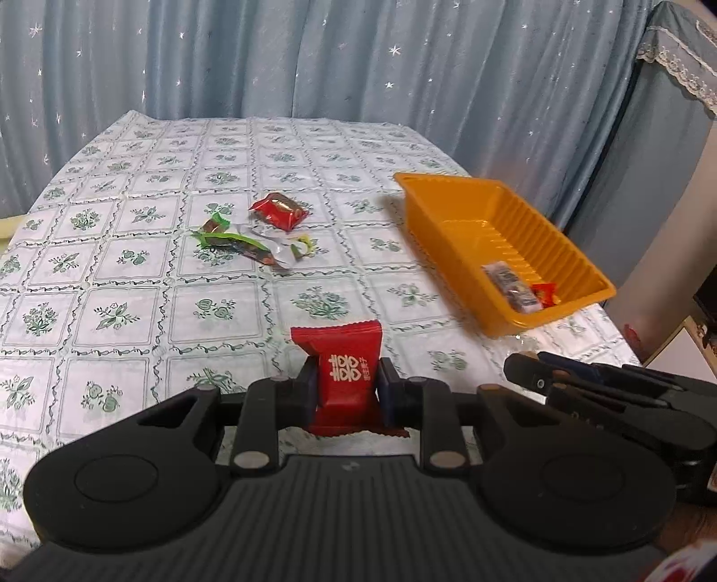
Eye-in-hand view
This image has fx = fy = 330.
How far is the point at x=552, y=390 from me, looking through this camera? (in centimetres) 13.1 cm
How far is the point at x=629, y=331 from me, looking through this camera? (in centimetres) 121.3 cm
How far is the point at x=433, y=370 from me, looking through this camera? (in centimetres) 28.7 cm
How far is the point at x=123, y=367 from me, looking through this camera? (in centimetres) 22.7 cm
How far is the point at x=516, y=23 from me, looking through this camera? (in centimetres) 68.3 cm
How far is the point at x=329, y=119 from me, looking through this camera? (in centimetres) 78.9 cm
